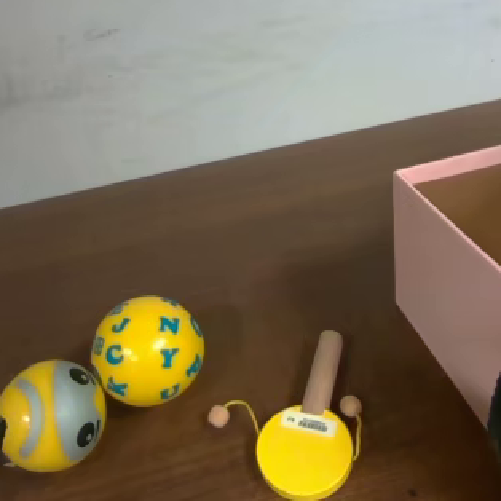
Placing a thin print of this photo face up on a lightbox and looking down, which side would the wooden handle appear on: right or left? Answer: right
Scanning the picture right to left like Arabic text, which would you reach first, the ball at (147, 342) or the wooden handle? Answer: the wooden handle
